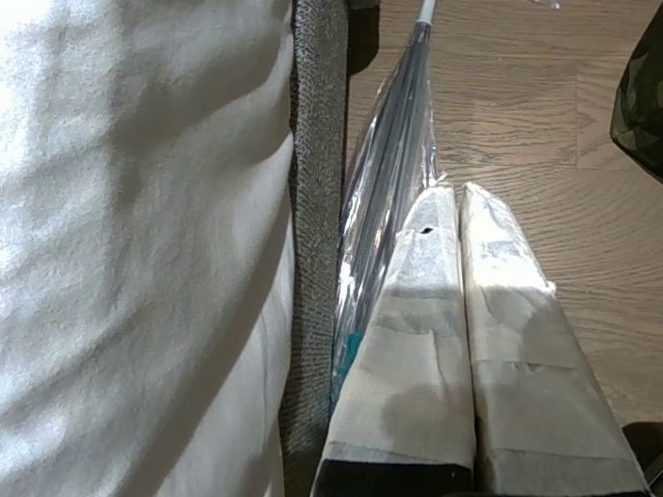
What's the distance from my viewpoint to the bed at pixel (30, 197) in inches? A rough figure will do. 6 inches
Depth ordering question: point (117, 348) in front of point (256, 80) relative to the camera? yes
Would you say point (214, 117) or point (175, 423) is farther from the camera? point (214, 117)
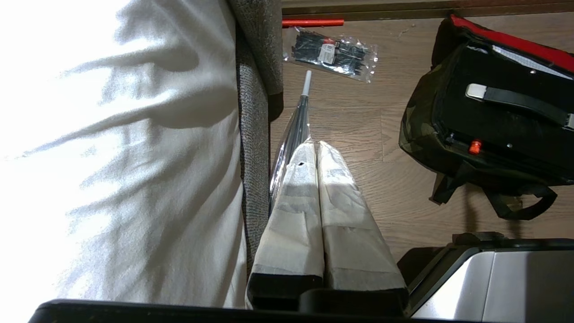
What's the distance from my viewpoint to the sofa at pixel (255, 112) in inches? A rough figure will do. 18 inches
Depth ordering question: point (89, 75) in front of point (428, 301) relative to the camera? yes
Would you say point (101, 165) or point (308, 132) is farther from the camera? point (308, 132)
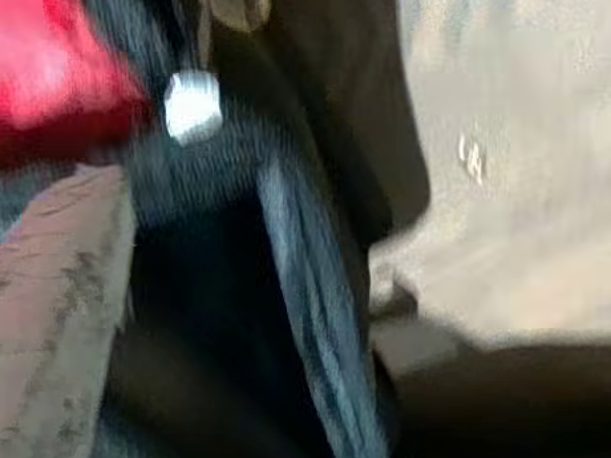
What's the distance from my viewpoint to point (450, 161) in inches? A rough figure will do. 14 inches
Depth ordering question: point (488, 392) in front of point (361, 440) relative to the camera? no
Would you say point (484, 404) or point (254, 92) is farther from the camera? point (484, 404)
